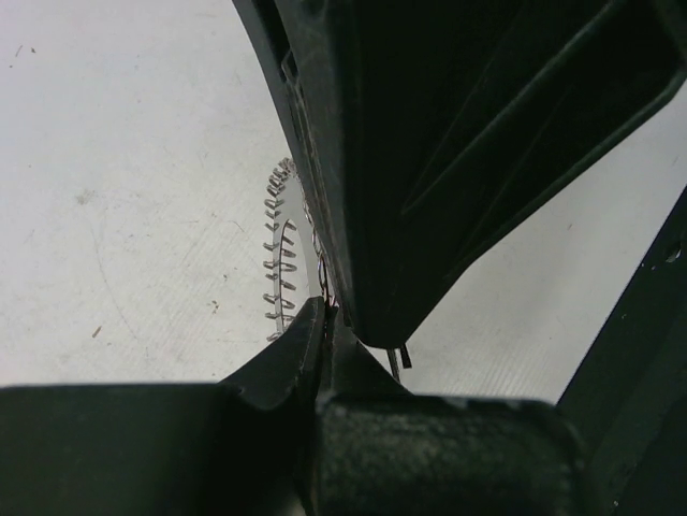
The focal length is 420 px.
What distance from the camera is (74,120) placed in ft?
1.366

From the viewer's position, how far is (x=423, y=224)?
0.244 ft

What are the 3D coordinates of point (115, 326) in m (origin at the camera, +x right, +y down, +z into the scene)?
(-0.198, 0.056, 0.368)

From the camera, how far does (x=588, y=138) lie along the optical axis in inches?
2.75

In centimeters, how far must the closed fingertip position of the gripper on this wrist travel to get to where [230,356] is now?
22.4

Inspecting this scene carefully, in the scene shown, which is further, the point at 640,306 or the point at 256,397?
the point at 640,306

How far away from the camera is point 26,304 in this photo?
15.18 inches

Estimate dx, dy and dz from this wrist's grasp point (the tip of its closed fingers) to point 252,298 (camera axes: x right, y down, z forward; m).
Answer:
(-0.069, 0.013, 0.204)

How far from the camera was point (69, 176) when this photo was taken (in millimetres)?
405

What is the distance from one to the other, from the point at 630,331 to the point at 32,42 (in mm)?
625

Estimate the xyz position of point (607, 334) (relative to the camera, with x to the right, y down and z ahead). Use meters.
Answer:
(0.196, 0.053, 0.307)

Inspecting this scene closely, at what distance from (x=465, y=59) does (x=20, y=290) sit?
461mm

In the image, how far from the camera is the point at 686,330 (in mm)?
300

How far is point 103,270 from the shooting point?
0.380 m

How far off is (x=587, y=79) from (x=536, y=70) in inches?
0.40

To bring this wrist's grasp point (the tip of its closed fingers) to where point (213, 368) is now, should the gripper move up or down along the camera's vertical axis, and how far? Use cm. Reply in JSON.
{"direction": "down", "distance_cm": 7.0}

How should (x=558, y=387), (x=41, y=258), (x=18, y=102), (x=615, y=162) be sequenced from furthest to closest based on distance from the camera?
(x=18, y=102) > (x=41, y=258) > (x=615, y=162) > (x=558, y=387)

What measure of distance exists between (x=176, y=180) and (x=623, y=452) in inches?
16.38

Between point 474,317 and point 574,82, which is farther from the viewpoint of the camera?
point 474,317

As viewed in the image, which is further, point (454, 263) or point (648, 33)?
point (454, 263)

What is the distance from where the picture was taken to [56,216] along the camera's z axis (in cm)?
39.9

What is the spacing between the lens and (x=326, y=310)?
0.439 ft

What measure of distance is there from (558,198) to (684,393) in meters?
0.163

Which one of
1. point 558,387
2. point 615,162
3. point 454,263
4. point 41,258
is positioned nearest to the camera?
point 454,263

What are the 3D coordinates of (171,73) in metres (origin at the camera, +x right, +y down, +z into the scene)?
(-0.167, -0.185, 0.410)

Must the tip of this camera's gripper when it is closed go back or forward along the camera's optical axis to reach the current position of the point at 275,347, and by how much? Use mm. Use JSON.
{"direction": "back", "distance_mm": 50}
